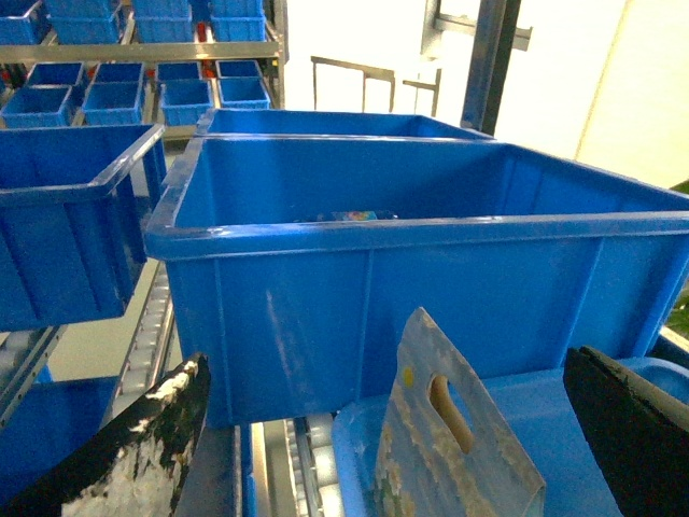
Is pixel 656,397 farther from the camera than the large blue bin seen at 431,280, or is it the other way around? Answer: large blue bin seen at 431,280
